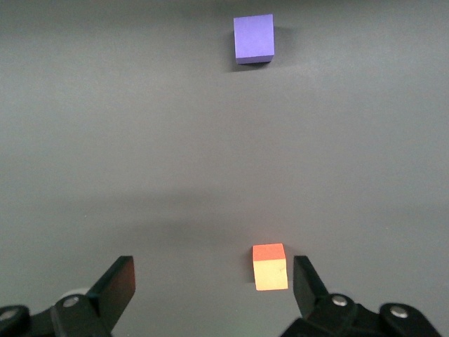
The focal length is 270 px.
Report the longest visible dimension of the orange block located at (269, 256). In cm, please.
8.3 cm
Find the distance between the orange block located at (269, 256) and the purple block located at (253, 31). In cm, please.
39.5 cm
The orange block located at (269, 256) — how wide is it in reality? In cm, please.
5.8 cm
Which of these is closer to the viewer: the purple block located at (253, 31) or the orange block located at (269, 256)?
the purple block
